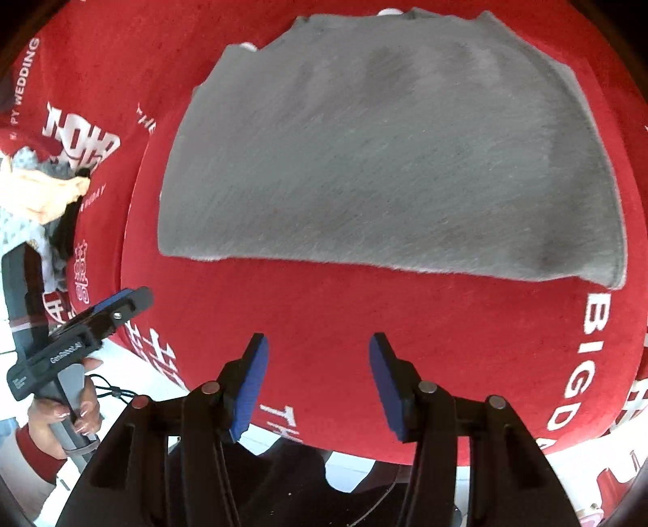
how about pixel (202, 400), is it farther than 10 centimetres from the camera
No.
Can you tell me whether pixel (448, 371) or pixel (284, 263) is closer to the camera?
pixel (448, 371)
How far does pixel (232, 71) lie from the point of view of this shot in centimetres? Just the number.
18.2
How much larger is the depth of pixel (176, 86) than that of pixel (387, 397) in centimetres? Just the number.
18.2
